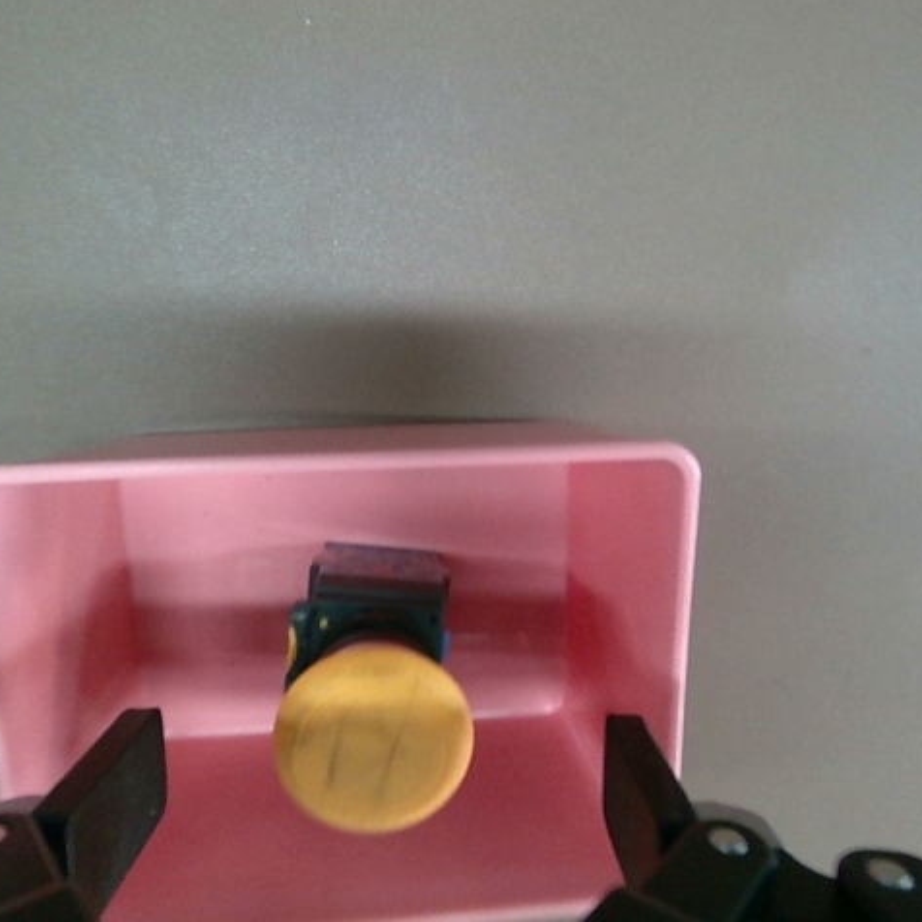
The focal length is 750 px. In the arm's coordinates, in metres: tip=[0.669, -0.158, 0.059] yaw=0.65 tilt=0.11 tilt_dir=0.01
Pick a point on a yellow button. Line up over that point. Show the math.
Yellow button: at (372, 733)
Going straight down, the gripper lands at: (391, 732)
Gap right in the picture ~ -0.004 m
Gap up in the picture ~ 0.012 m
Picture right, in the arm's axes = (cos(yaw), sin(yaw)) = (cos(0.65), sin(0.65)) = (0.796, 0.605)
Picture up, in the arm's axes = (-sin(yaw), cos(yaw)) = (-0.605, 0.796)
Move = gap right * picture right + gap up * picture up = -0.004 * (0.796, 0.605) + 0.012 * (-0.605, 0.796) = (-0.010, 0.007) m
Target = tip + move = (0.669, -0.158) + (-0.010, 0.007) = (0.659, -0.151) m
Distance to move = sqrt((-0.010)**2 + 0.007**2) = 0.012 m
Lined up already (within 0.02 m)? 0.012 < 0.02, so yes
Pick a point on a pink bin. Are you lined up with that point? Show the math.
Pink bin: at (0, 613)
Going straight down, the gripper lands at: (391, 732)
Gap right in the picture ~ -0.076 m
Gap up in the picture ~ 0.034 m
Picture right, in the arm's axes = (cos(yaw), sin(yaw)) = (cos(0.65), sin(0.65)) = (0.796, 0.605)
Picture up, in the arm's axes = (-sin(yaw), cos(yaw)) = (-0.605, 0.796)
Move = gap right * picture right + gap up * picture up = -0.076 * (0.796, 0.605) + 0.034 * (-0.605, 0.796) = (-0.081, -0.019) m
Target = tip + move = (0.669, -0.158) + (-0.081, -0.019) = (0.588, -0.177) m
Distance to move = sqrt((-0.081)**2 + (-0.019)**2) = 0.083 m
Lined up (within 0.02 m)? 0.083 >= 0.02, so no
